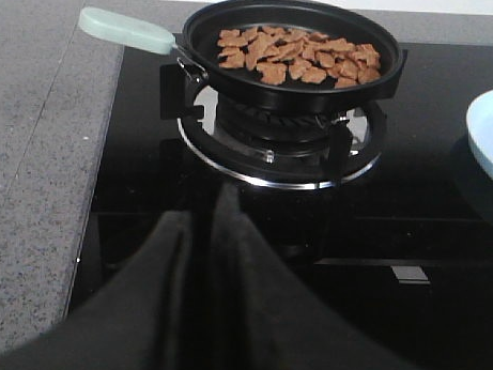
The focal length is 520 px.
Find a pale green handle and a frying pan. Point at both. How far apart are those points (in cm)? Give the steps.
Pale green handle: pixel (107, 25), depth ≈ 34.2 cm
Frying pan: pixel (292, 98), depth ≈ 34.5 cm
Difference in the image plane ≈ 13.0 cm
Depth difference = 34.5 - 34.2 = 0.3 cm
Straight-line distance = √(difference in the image plane² + depth difference²) = √(13.0² + 0.3²) = 13.0 cm
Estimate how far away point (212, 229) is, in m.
0.109
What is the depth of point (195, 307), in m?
0.103
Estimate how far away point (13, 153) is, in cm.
41.3
